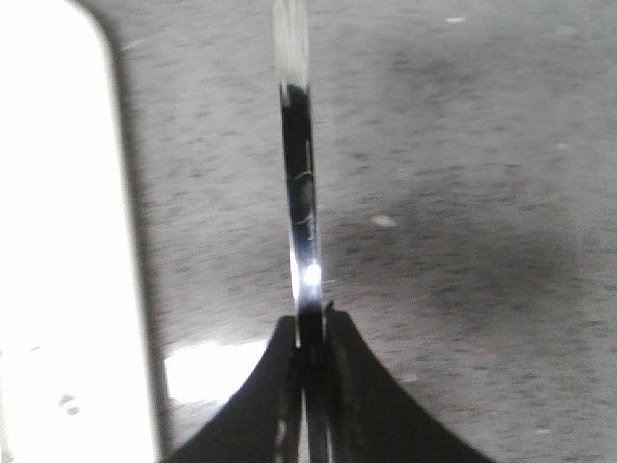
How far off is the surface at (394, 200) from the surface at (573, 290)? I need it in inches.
Around 3.4 inches, point to point.
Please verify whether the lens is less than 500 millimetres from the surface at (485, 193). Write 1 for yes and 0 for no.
1
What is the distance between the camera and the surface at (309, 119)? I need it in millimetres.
Its depth is about 95 millimetres.
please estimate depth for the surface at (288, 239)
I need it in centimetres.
About 20.9 centimetres from the camera.
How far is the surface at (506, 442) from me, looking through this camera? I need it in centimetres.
Looks like 20.5 centimetres.
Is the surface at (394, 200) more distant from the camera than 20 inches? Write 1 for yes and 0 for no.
0
